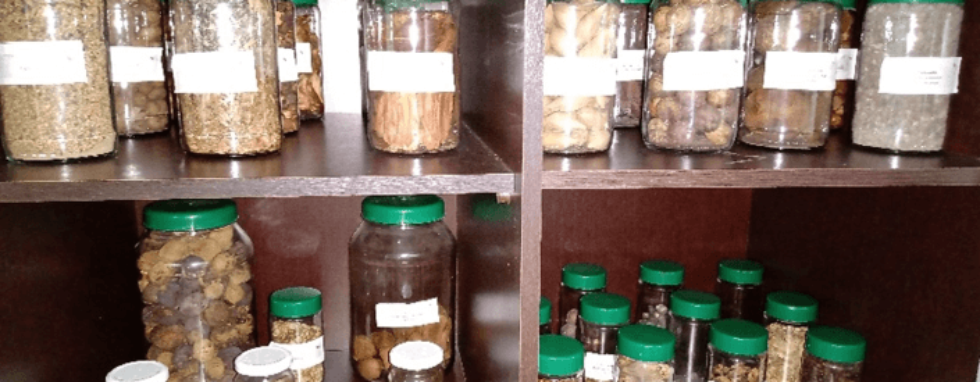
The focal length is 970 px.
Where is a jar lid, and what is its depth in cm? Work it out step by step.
Position in the image: (189, 214)
Opposite edges: (143, 217), (237, 211)
Span in pixels = √((237 - 143)² + (217 - 211)²) = 94 px
True span ≈ 8.7 cm
Distance from the camera = focal length × true span / span in pixels = 970 × 8.7 / 94 = 89.8 cm
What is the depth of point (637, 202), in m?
1.15
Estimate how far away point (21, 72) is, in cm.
77.1
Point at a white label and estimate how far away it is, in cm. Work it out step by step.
Position in the image: (919, 75)
Opposite edges: (882, 77), (958, 74)
Span in pixels = √((958 - 882)² + (77 - 74)²) = 76 px
True span ≈ 6.7 cm
Distance from the camera = focal length × true span / span in pixels = 970 × 6.7 / 76 = 85.5 cm
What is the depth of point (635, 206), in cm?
114.7
